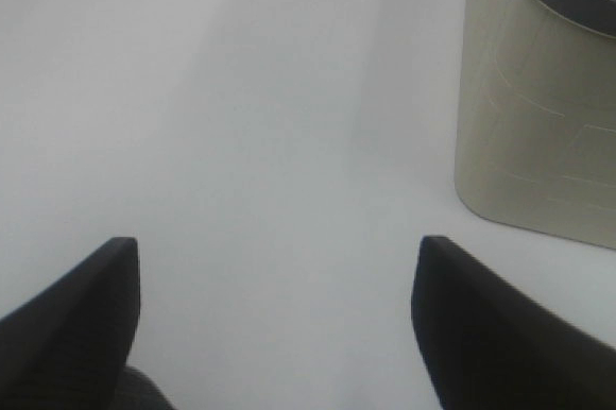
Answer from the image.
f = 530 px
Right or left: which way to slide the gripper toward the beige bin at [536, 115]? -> Right.
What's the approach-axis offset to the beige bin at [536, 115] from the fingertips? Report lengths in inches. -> 7.6 in.
